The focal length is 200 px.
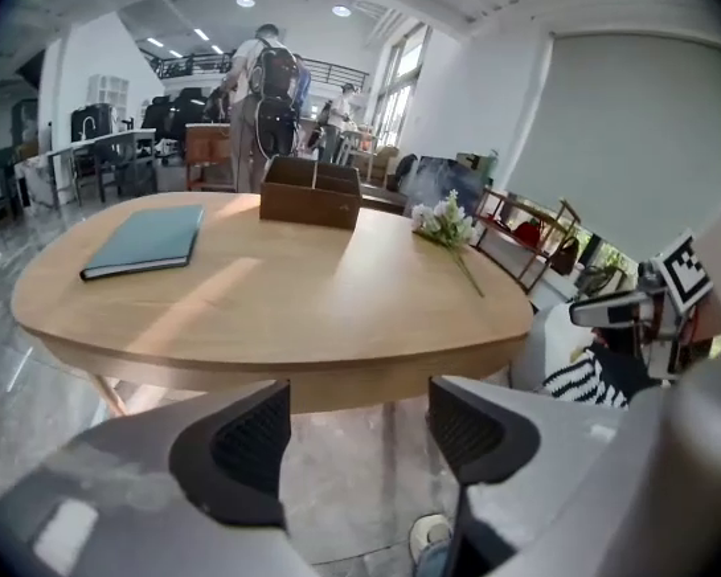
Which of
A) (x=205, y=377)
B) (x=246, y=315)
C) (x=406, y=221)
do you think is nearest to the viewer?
(x=205, y=377)

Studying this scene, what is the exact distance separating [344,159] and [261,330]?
11.965 ft

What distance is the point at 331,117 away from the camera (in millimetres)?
2532

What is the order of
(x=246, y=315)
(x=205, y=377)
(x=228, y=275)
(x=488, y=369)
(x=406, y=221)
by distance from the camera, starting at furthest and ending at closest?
(x=406, y=221) > (x=488, y=369) > (x=228, y=275) > (x=246, y=315) > (x=205, y=377)

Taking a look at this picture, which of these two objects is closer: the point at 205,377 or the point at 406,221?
the point at 205,377

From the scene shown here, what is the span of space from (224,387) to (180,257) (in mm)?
161

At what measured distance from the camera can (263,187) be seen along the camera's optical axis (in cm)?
30.5

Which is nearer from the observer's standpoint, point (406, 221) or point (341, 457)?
point (341, 457)

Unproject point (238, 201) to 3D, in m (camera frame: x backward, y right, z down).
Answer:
(-0.399, -0.286, -0.201)

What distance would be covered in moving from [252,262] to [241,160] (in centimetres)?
151.2

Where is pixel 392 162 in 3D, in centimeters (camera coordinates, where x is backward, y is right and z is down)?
(-302.5, 54.8, -216.9)

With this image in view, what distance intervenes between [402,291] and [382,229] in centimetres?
24.0

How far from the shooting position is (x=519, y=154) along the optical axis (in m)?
1.251

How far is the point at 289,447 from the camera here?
0.401 m

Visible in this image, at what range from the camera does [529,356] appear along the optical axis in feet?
2.050

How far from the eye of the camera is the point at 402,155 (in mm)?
2889

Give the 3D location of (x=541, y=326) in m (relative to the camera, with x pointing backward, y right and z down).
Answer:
(-0.660, 0.757, 0.167)

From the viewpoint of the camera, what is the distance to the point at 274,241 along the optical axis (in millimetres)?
283

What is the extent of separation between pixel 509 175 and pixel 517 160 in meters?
0.152

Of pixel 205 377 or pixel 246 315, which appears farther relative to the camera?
pixel 246 315

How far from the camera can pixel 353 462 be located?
1.339ft

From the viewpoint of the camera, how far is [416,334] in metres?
0.195

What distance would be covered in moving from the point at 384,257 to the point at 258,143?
4.622 feet
